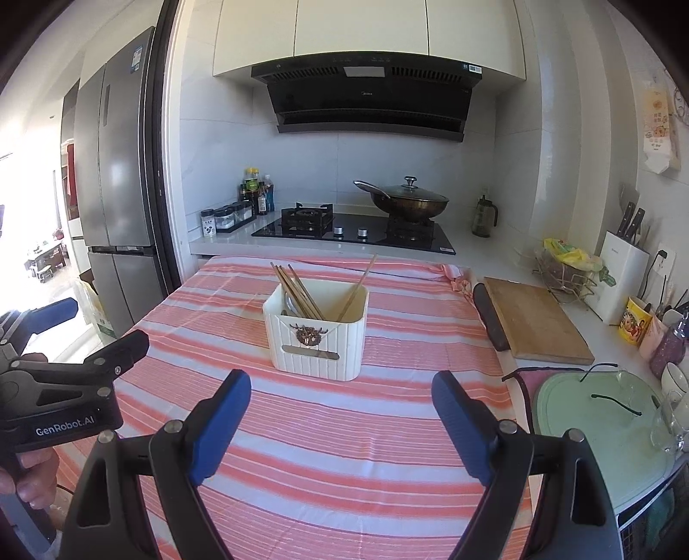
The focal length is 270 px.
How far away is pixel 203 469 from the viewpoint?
6.5cm

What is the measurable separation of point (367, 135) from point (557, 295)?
42.35 inches

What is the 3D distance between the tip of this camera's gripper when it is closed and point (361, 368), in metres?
0.350

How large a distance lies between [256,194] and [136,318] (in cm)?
97.1

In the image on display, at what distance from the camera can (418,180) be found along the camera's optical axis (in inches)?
46.10

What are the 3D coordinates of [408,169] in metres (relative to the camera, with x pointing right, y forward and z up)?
(0.335, 1.158, 0.625)

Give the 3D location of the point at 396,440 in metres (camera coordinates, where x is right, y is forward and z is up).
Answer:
(0.082, 0.335, -0.206)

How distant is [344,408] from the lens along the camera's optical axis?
38.8 cm

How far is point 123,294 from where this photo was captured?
1119 millimetres

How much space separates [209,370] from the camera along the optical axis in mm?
439

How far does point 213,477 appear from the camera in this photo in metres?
0.264

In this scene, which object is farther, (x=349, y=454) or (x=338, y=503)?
(x=349, y=454)

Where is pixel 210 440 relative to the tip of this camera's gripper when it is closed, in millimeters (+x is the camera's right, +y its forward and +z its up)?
(-46, -55, -13)

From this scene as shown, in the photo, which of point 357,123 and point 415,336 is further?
point 357,123

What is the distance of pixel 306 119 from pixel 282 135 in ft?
0.664

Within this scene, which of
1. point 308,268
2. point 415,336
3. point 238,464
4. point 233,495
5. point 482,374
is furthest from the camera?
point 308,268

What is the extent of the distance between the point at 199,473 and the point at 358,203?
1353mm

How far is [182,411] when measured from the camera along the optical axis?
13.88 inches

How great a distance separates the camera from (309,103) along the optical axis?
0.944m

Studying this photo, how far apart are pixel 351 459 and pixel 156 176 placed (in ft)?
3.402

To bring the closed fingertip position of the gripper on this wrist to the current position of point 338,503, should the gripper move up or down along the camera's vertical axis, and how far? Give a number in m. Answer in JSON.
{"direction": "down", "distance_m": 0.217}

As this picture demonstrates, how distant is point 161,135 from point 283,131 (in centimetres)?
62.8

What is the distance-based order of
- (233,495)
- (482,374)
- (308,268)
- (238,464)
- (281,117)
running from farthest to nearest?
(281,117), (308,268), (482,374), (238,464), (233,495)

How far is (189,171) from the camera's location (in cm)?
82.4

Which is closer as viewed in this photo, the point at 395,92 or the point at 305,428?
the point at 305,428

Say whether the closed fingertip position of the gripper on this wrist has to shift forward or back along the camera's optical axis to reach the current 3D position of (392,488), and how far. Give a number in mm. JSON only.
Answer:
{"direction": "forward", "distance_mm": 141}

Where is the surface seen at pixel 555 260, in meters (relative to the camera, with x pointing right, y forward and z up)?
(0.666, 0.613, 0.116)
